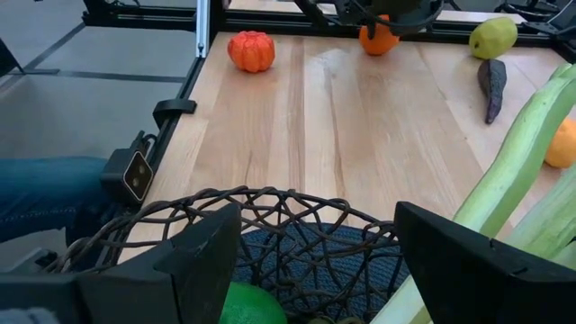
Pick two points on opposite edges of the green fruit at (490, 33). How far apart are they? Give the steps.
Real size ~ 6.7 cm
Edges: (484, 21), (501, 53)
Size in the image = sqrt((501 - 484)**2 + (53 - 21)**2) = 36 px
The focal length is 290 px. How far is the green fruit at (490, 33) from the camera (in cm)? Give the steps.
Distance from the camera = focal length * real size / size in the image = 290 * 6.7 / 36 = 54.0 cm
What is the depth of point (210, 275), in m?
0.076
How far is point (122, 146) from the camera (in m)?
1.481
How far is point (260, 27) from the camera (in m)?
0.597
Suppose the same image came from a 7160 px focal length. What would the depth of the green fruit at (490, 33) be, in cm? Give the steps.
Distance from the camera = focal length * real size / size in the image = 7160 * 6.7 / 36 = 1332.6 cm
